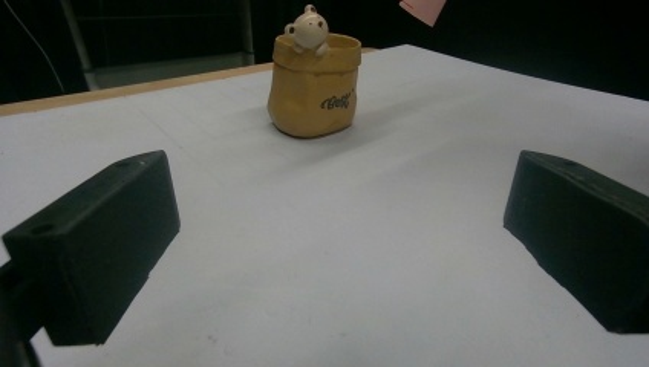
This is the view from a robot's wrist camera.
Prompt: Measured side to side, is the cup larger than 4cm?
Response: Yep.

